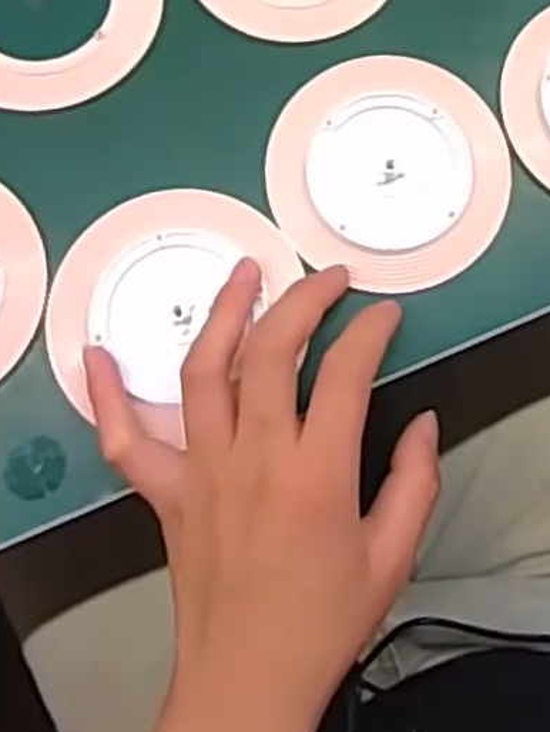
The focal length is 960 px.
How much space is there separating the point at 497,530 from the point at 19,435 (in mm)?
286

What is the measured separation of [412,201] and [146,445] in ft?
0.466

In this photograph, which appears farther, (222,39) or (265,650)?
(222,39)

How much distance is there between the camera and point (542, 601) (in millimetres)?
551

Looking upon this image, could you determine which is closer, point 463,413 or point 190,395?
point 190,395

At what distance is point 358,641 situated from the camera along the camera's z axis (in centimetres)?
37.1

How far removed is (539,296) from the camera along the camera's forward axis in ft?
1.292

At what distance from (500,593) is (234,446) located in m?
0.254

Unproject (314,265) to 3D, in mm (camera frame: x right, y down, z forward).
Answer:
(16, -42, 396)

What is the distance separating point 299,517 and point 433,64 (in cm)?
19.5

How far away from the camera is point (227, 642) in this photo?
36.4 cm

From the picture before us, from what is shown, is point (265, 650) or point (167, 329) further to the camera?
point (167, 329)

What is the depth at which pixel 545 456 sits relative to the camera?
558mm

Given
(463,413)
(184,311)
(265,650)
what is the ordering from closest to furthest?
(265,650) → (184,311) → (463,413)

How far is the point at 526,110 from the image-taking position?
39.6cm

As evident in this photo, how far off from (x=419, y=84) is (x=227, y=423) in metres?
0.163

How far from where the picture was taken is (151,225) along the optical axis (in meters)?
0.401

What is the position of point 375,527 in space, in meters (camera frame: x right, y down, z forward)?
(0.039, 0.059, 0.380)

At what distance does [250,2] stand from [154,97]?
0.194ft

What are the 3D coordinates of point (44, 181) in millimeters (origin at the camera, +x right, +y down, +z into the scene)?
(-95, -77, 405)

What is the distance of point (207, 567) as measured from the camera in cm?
37.3

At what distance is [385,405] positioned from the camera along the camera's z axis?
0.656 meters

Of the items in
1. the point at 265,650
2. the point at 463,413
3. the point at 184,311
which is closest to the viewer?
the point at 265,650
